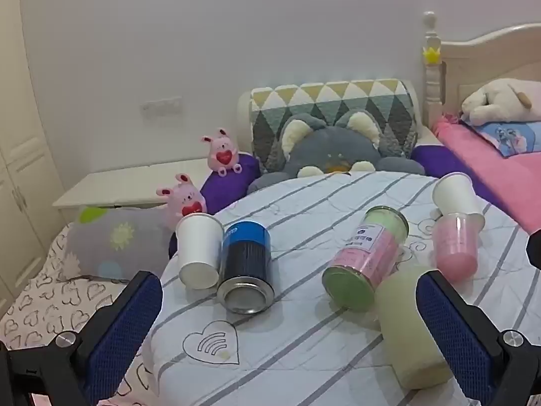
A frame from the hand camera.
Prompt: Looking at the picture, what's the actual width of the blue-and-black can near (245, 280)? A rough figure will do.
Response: about 2 inches

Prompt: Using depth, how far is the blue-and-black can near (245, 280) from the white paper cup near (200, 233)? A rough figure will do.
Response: about 5 inches

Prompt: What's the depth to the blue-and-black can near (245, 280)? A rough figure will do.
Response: about 13 inches

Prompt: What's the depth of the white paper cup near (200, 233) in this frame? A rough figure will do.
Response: about 16 inches

